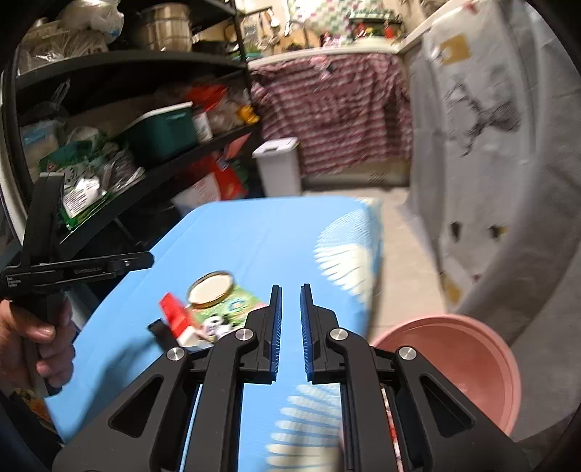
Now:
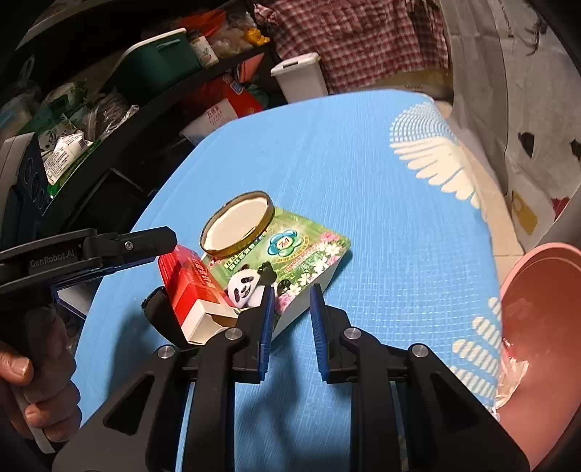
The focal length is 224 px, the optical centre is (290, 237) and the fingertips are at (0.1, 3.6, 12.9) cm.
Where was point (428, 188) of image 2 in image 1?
[326, 282]
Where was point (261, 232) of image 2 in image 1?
[225, 297]
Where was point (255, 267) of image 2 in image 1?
[220, 315]
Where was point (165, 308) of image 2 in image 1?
[164, 331]
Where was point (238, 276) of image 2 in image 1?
[210, 319]
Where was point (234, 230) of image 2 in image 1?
[209, 293]
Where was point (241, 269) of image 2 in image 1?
[212, 316]
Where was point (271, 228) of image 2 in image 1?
[231, 296]
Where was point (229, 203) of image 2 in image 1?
[207, 275]
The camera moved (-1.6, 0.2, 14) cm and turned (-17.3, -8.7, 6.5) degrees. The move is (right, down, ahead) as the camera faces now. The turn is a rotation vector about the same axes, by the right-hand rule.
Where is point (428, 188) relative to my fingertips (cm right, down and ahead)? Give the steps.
In image 1: (326, 282)
Lens distortion: too large to triangulate
Depth by eye ≈ 15.8 cm
Right of the camera ≈ 11.5 cm
Down from the camera ≈ -4.2 cm
Offset = (right, down, depth) − fingertips = (11.5, -4.2, 15.8) − (0.1, 3.6, 12.9) = (11.4, -7.8, 2.9) cm
Between the fingers? no
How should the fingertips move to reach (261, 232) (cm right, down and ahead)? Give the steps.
In image 1: (225, 297)
Lens distortion: small
Corrected for the turn = (225, 297) rotated by (17.3, 8.7, -6.5) degrees = (265, 232)
Shift in x = 265 − 261 = 4 px, too small to triangulate
Depth by eye ≈ 18.0 cm
Right of the camera = (x − centre x) × depth / focal length = (261 − 290) × 18.0 / 224 = -2.3 cm
Down from the camera = (y − centre y) × depth / focal length = (232 − 237) × 18.0 / 224 = -0.4 cm
Offset = (right, down, depth) − fingertips = (-2.3, -0.4, 18.0) − (0.1, 3.6, 12.9) = (-2.4, -4.0, 5.1) cm
Between the fingers? no
